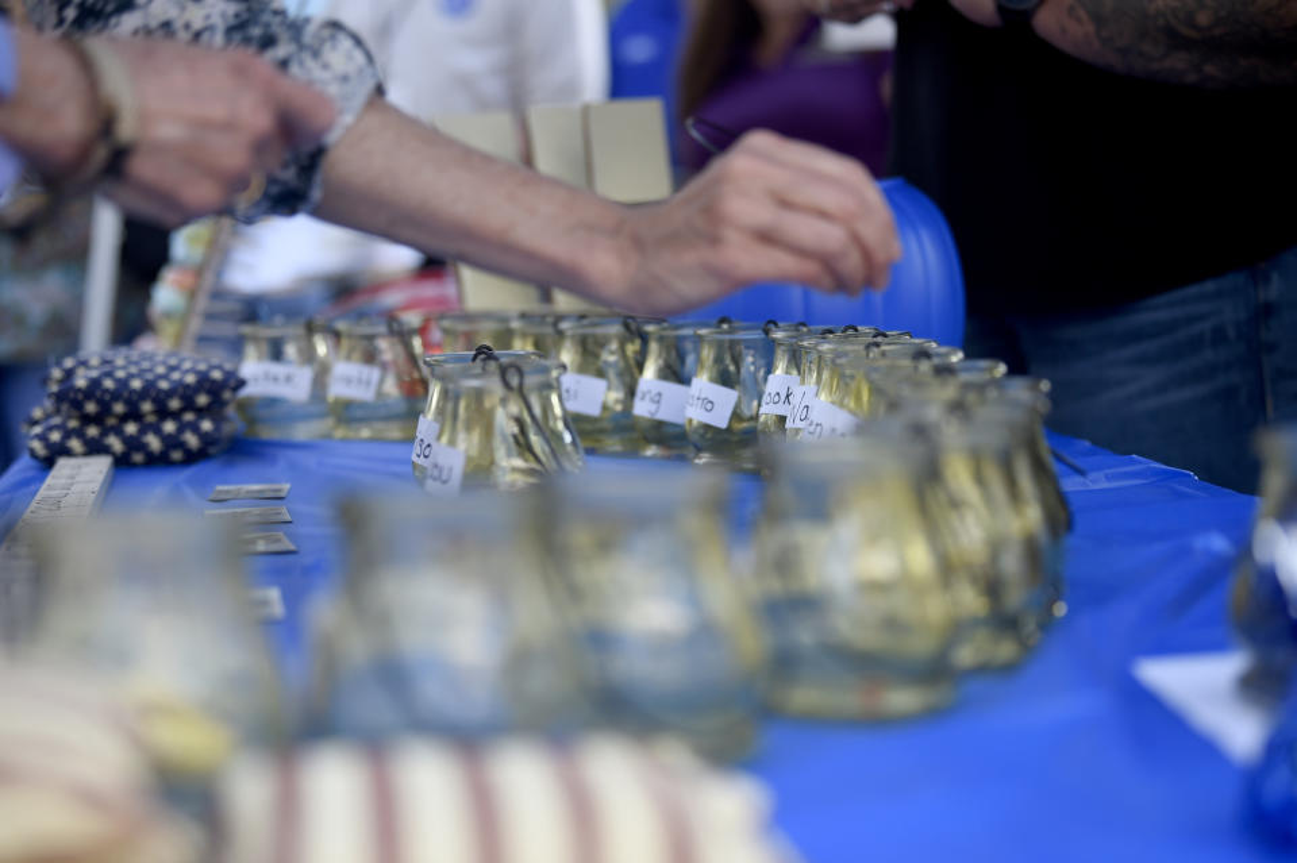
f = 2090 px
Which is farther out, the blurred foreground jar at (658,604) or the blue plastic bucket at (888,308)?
blue plastic bucket
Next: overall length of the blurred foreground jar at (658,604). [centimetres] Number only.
11.1
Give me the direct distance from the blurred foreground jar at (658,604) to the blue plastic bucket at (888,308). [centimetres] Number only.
62.5
